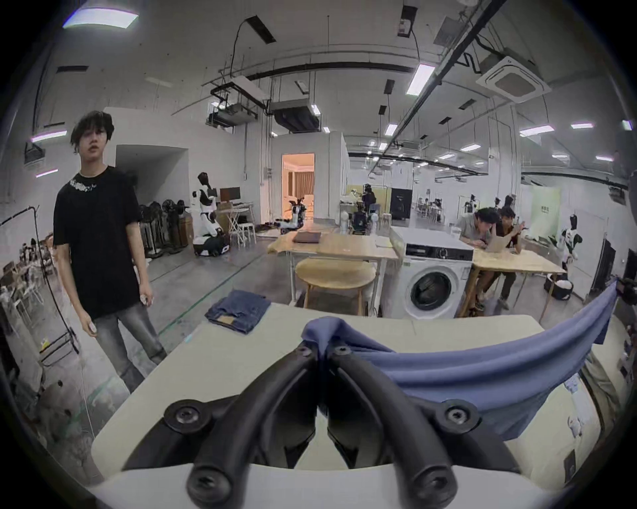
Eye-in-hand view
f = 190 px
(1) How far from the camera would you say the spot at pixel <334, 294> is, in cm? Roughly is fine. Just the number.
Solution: 213
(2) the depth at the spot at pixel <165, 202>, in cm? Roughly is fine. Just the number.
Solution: 331
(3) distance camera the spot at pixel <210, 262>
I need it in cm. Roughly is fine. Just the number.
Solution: 294
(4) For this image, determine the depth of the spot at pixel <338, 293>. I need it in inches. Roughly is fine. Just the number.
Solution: 84
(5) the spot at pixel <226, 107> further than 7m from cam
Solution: nope
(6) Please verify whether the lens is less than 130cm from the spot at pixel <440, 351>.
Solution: yep
